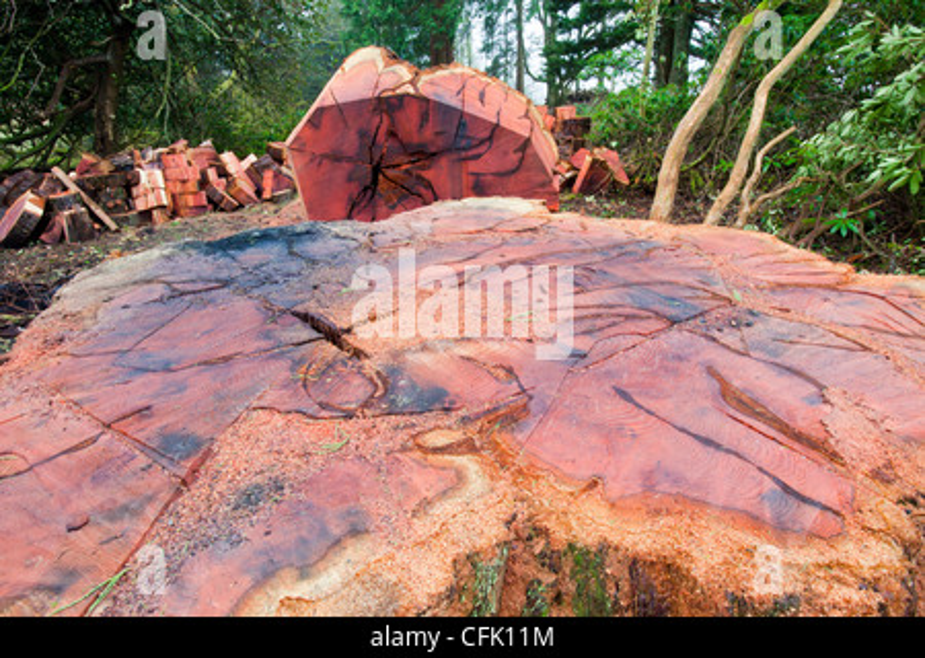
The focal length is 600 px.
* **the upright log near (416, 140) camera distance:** 296.7 cm
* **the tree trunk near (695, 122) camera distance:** 377.3 cm
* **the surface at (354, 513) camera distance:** 117.8 cm
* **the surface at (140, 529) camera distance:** 117.4 cm
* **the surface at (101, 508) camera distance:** 119.3 cm
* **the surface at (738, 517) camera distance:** 117.1 cm
